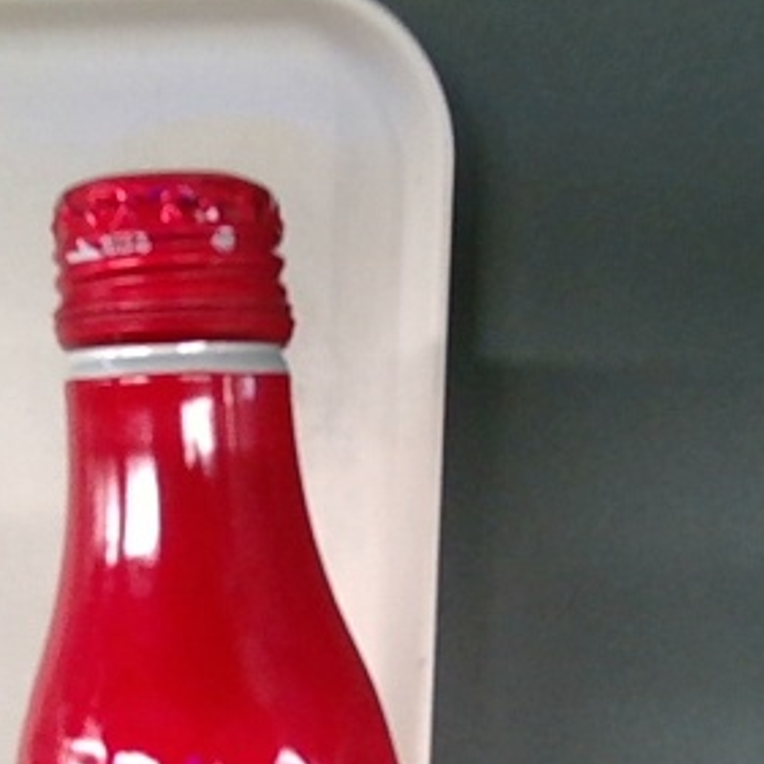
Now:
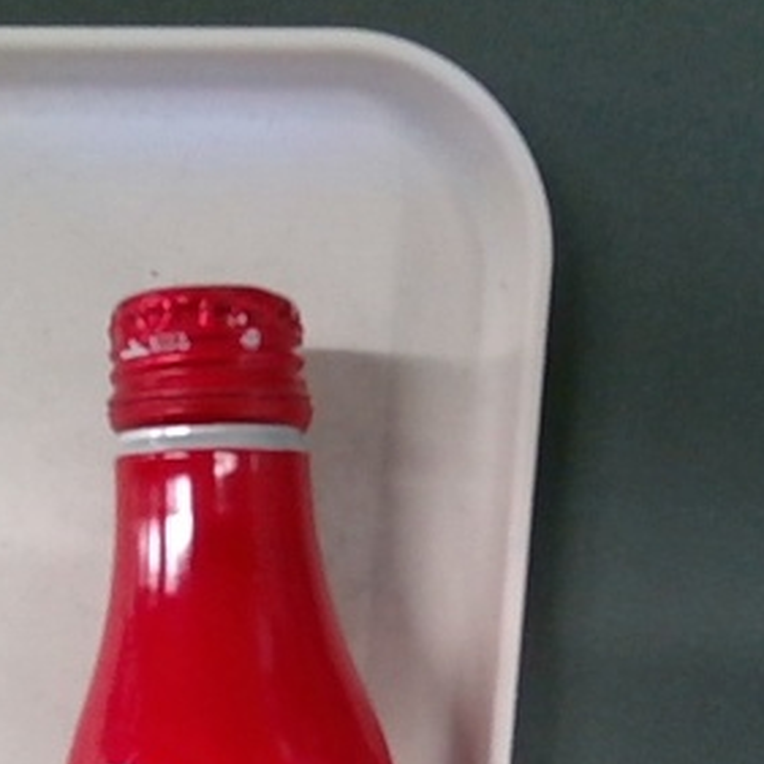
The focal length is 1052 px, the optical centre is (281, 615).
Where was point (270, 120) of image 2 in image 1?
[220, 52]
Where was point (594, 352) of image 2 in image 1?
[494, 234]
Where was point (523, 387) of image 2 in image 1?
[435, 266]
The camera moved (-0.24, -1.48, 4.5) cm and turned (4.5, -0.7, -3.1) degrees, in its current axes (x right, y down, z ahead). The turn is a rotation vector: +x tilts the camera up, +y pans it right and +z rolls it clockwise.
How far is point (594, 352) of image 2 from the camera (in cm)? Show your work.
In image 1: (494, 234)
Lens distortion: small
Without the rotation = (494, 234) rotated by (-4.5, 0.7, 3.1) degrees = (520, 336)
Parallax in x = 520 - 594 = -74 px
Pixels from centre = 520 - 281 = 239 px
Depth = (focal length × move right - pixels from centre × move ahead) / parallax = (1052 × (-0.24) - 239 × 4.5) / (-74) = (-252.48 - 1075.5) / (-74) = -1327.98 / (-74) = 17.9 cm
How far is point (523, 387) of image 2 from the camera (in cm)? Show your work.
In image 1: (435, 266)
Lens distortion: small
Without the rotation = (435, 266) rotated by (-4.5, 0.7, 3.1) degrees = (461, 364)
Parallax in x = 461 - 523 = -62 px
Pixels from centre = 461 - 281 = 180 px
Depth = (focal length × move right - pixels from centre × move ahead) / parallax = (1052 × (-0.24) - 180 × 4.5) / (-62) = (-252.48 - 810) / (-62) = -1062.48 / (-62) = 17.1 cm
